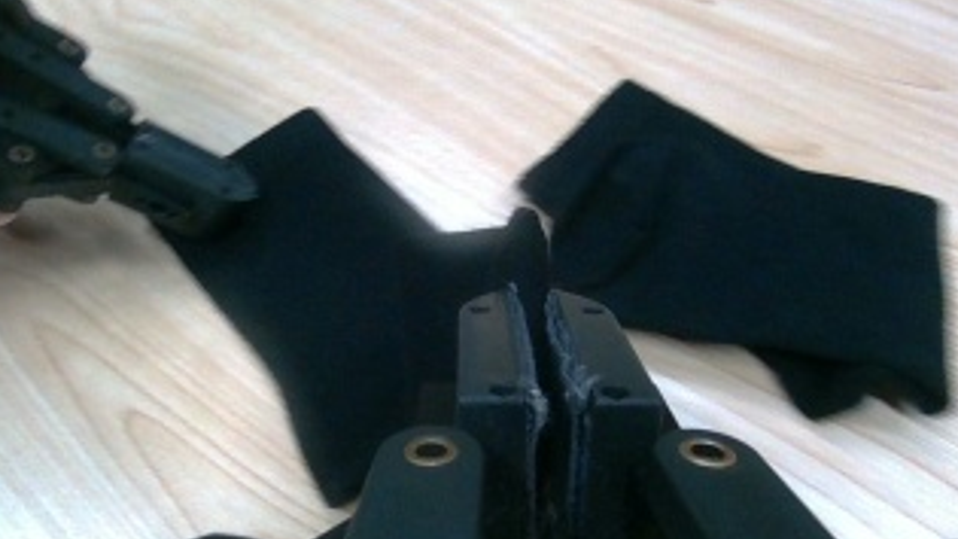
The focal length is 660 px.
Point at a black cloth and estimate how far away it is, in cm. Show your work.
Position in the image: (737, 251)
Endpoints: (527, 175), (941, 335)
Apparent size = sqrt((941 - 527)^2 + (335 - 175)^2) = 444 px
True size: about 13.3 cm
Depth = focal length * true size / apparent size = 660 * 13.3 / 444 = 19.8 cm
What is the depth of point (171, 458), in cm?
18.9
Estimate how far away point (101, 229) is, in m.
0.236
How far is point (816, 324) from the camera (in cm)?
18.8
